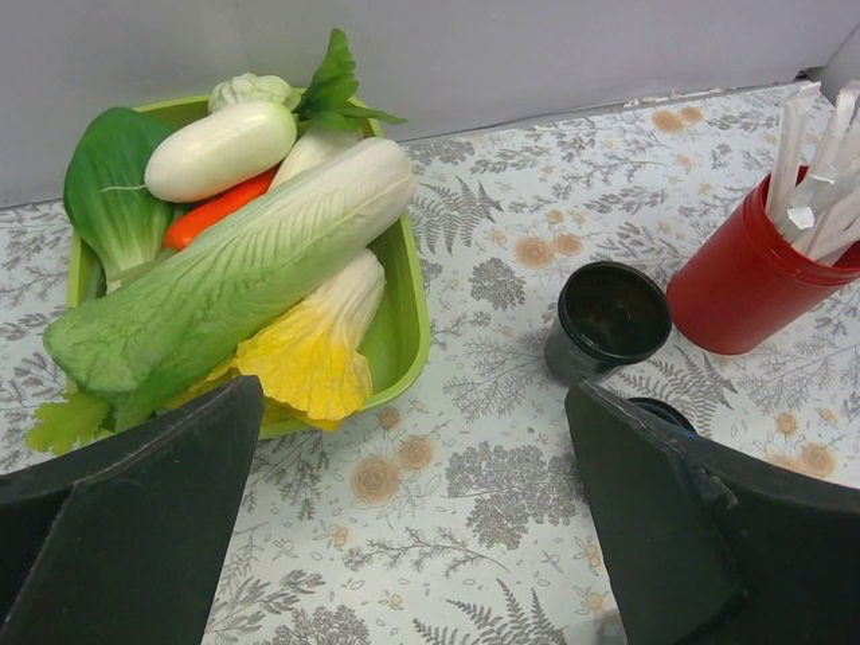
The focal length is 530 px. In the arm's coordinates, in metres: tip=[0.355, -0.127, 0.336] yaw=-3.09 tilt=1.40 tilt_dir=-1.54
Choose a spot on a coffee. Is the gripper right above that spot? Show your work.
Coffee: pixel (747, 282)
Spot straight below the gripper: (383, 545)
Gap right in the image ≈ 0.295 m
Gap up in the image ≈ 0.195 m
Image right, in the arm's axes = (cos(yaw), sin(yaw)) = (cos(-3.09), sin(-3.09)) = (-0.999, -0.052)
Image up, in the arm's axes = (-sin(yaw), cos(yaw)) = (0.052, -0.999)
Move = gap right · image right + gap up · image up = 0.295 · (-0.999, -0.052) + 0.195 · (0.052, -0.999) = (-0.285, -0.210) m
New position = tip + move = (0.355, -0.127) + (-0.285, -0.210) = (0.070, -0.337) m
Distance to move = √((-0.285)² + (-0.210)²) = 0.354 m
Lined up (within 0.02 m)? 0.354 ≥ 0.02, so no
